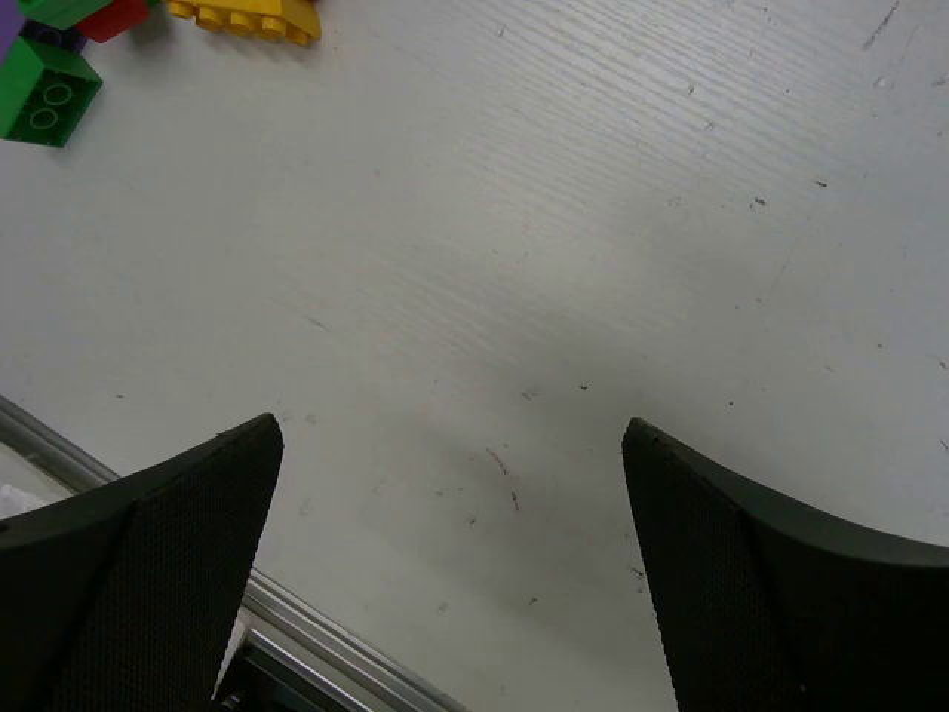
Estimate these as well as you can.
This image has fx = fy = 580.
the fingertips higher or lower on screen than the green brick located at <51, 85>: lower
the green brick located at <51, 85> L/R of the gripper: left
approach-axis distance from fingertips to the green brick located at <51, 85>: 20 centimetres
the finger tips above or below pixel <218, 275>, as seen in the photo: below
